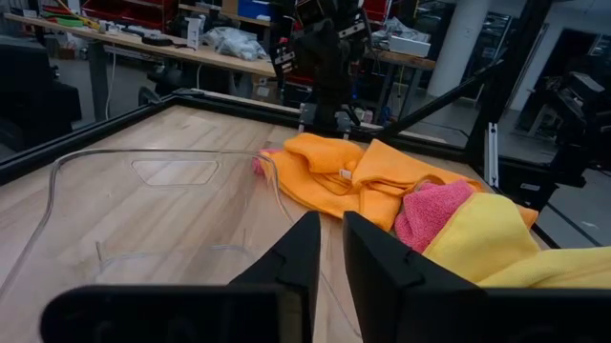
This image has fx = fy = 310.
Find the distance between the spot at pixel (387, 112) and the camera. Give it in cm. 328.8 cm.
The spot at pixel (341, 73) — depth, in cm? 63.7 cm.
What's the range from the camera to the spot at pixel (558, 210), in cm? 293.8 cm.
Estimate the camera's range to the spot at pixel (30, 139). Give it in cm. 194.9 cm.
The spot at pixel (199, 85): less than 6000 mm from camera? Yes.
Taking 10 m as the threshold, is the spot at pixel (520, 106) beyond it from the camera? No.
